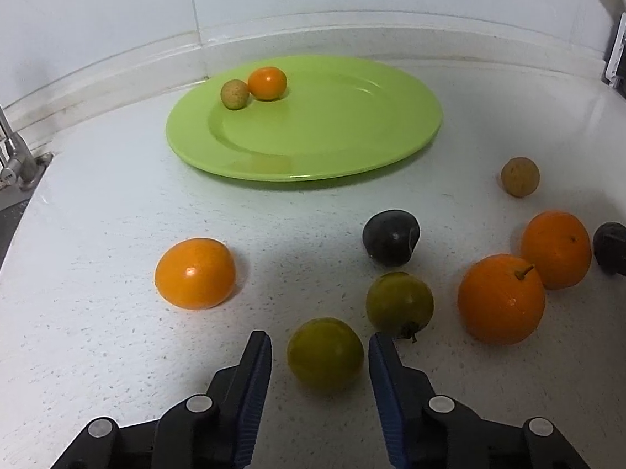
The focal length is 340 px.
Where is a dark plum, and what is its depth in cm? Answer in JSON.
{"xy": [390, 237], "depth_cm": 15.2}
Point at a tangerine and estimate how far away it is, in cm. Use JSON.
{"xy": [195, 272], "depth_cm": 13.6}
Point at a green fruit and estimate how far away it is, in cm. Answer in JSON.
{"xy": [324, 359], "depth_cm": 11.6}
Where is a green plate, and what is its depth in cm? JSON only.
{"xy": [394, 145], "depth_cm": 20.8}
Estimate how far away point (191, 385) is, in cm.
12.9
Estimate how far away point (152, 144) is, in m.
0.254
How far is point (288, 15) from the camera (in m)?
0.313
